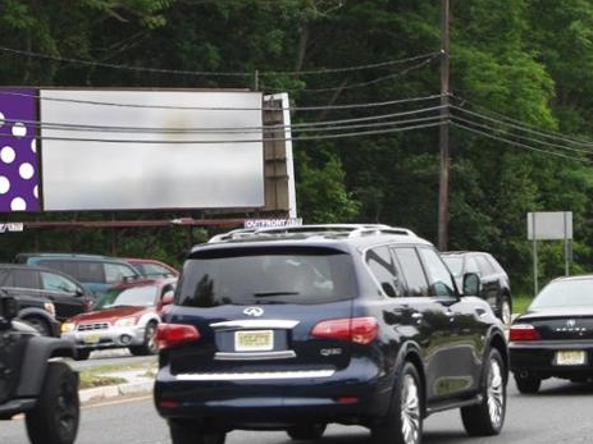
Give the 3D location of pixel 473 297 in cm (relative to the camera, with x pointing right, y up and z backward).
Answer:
(159, -68, -1792)

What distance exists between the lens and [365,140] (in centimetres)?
7143

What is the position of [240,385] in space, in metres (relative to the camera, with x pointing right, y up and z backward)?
(-0.43, -1.26, -15.38)

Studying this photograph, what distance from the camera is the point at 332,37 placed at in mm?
73154

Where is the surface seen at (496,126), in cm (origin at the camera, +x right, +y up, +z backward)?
(717, 345, -7171)

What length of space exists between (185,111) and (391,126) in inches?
629

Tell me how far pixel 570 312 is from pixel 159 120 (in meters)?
33.6

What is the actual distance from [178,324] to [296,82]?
5170 centimetres

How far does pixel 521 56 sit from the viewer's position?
70.6m

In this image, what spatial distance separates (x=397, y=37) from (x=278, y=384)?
5765cm

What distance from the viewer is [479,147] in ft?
236

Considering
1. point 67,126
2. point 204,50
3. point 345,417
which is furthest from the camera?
point 204,50

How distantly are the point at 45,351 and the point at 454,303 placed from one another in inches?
141

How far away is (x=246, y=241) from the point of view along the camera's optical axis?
1581 centimetres

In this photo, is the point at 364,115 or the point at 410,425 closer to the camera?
the point at 410,425

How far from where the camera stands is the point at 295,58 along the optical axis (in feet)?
230

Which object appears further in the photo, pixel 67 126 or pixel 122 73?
pixel 122 73

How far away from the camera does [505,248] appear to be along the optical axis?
7280cm

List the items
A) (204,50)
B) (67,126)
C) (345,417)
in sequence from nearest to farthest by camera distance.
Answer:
1. (345,417)
2. (67,126)
3. (204,50)

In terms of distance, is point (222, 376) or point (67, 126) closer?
point (222, 376)

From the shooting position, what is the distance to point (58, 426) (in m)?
17.5

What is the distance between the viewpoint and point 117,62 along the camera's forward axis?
66373mm

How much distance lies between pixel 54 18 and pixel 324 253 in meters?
45.5
